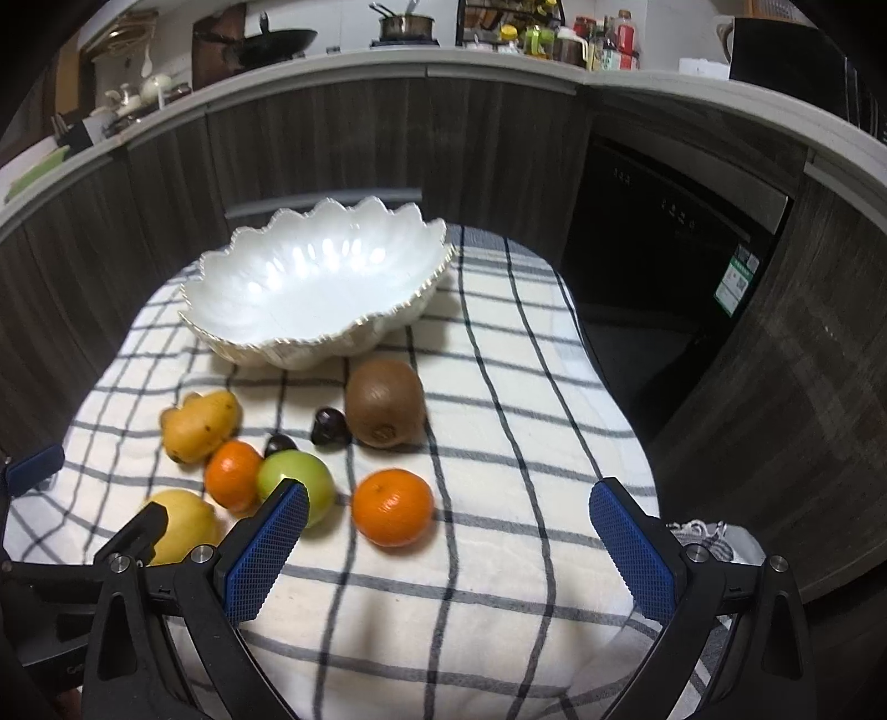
Question: What's the kiwi's width?
A) 0.6 centimeters B) 1.2 centimeters C) 5.3 centimeters D) 2.5 centimeters
Answer: C)

Question: How far do you reckon the green apple at (x=300, y=466) is from the kiwi at (x=383, y=393)?
A) 28.2 centimeters B) 6.9 centimeters C) 14.0 centimeters
Answer: B)

